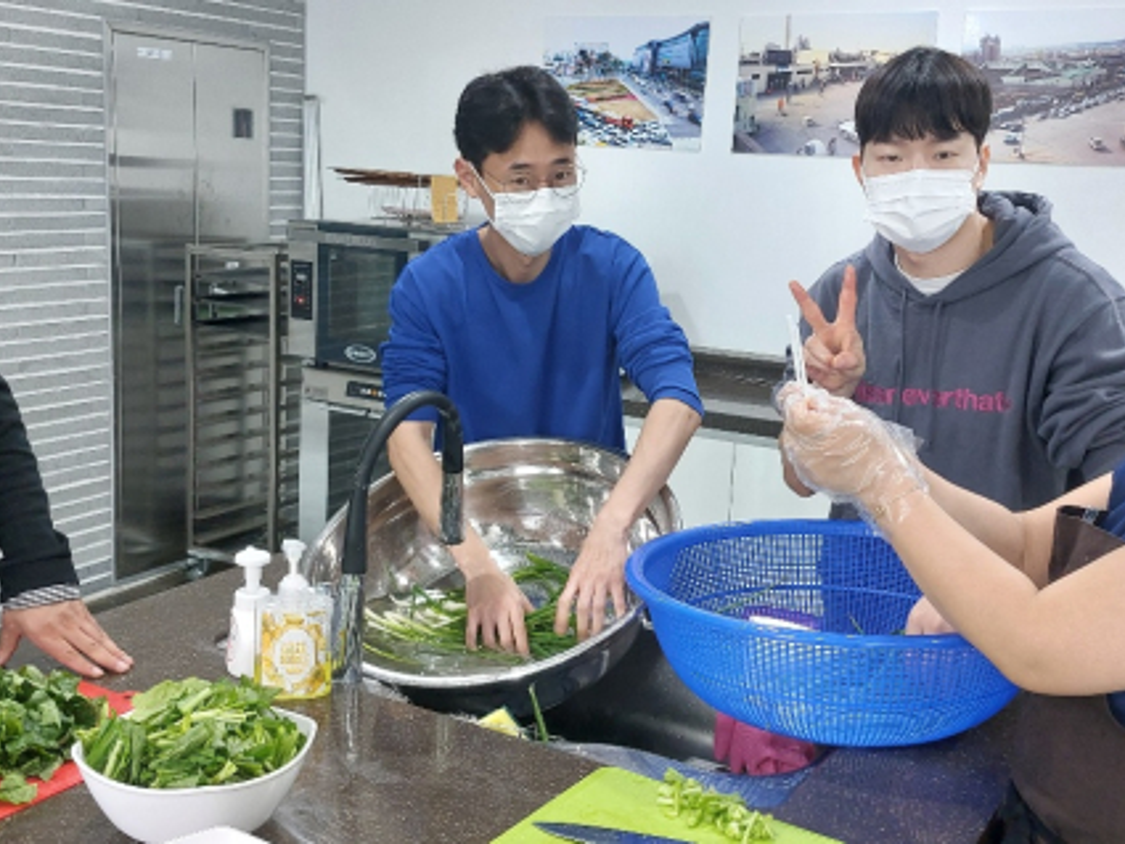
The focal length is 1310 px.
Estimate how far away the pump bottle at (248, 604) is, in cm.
168.4
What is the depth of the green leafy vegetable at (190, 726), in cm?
133.9
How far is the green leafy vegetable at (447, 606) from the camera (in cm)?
203.1
